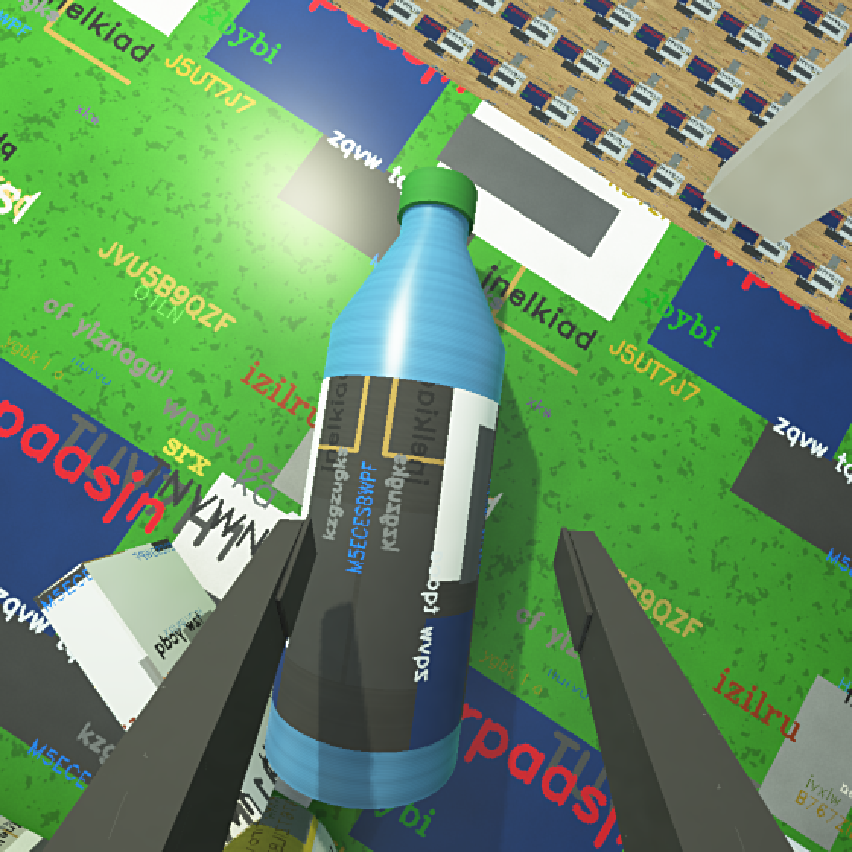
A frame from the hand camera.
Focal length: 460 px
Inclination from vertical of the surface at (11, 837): 0 degrees
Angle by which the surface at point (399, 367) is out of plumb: 82 degrees
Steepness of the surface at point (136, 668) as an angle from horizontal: 0 degrees
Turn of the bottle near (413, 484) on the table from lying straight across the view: 82 degrees
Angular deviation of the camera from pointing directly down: 6 degrees
